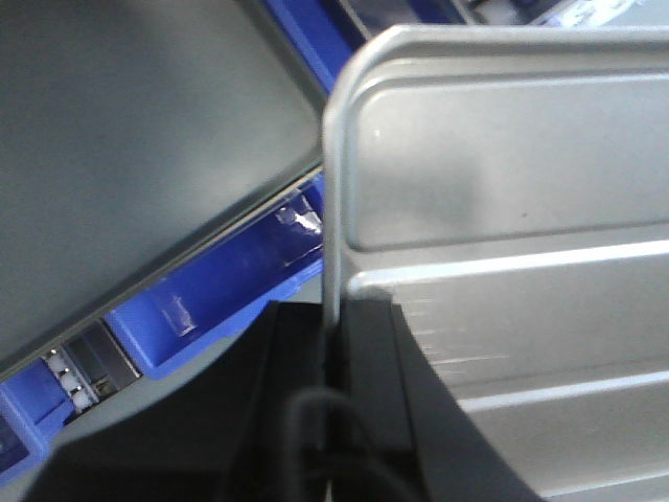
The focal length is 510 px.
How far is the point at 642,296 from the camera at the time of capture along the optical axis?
15.8cm

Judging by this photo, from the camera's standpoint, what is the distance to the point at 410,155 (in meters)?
0.13

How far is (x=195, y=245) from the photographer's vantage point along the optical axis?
30.0 cm

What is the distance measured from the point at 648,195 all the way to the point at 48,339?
0.29 metres

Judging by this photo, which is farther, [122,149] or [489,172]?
[122,149]

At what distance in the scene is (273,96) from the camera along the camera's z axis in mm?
322

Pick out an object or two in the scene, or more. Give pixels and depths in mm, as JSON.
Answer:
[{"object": "silver tray", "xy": [502, 179], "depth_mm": 138}, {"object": "dull grey tray", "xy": [136, 146], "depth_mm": 312}]

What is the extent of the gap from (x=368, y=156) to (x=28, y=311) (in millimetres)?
247

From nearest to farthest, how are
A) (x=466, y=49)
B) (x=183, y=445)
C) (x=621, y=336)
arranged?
(x=183, y=445) < (x=466, y=49) < (x=621, y=336)

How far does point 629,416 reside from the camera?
0.572 feet

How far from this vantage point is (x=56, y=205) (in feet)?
0.98

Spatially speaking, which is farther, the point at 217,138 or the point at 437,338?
the point at 217,138

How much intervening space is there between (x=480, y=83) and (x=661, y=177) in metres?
0.06

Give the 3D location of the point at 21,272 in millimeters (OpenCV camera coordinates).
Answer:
(-167, 24, 290)

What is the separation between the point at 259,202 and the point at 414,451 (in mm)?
257

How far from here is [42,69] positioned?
0.988ft

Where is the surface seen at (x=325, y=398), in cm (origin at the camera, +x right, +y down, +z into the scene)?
(0.1, 2.7, 8.3)

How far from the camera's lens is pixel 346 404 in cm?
7.8
